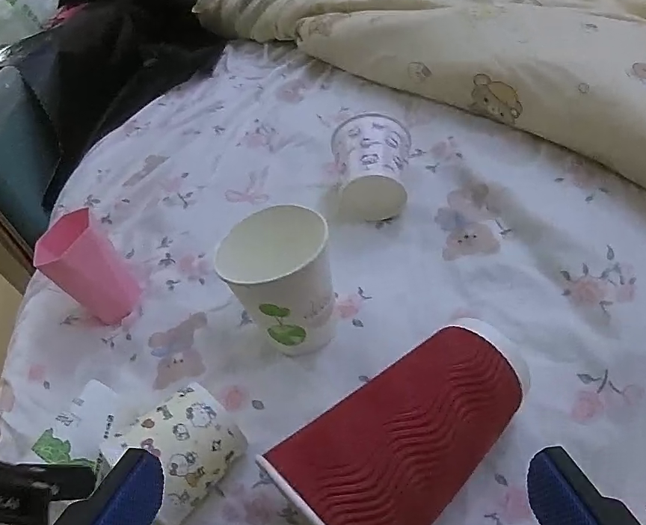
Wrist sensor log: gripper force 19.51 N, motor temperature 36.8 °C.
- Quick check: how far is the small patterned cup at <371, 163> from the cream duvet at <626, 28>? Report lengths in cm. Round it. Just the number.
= 32
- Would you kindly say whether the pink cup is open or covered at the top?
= Open, with no lid.
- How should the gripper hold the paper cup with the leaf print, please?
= Gently, so it isn't crushed.
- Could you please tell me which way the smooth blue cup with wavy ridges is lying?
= The cup with wavy ridges is red rather than blue, and it is lying on its side diagonally.
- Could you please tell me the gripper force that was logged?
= 19.51 N
